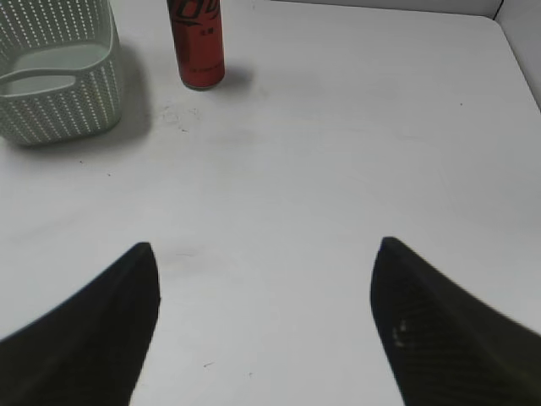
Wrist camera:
I'm aiming for the can at (x=197, y=42): left or right from here?
left
tcp to the can at (x=197, y=42) along the approach axis, how far
around 415 millimeters
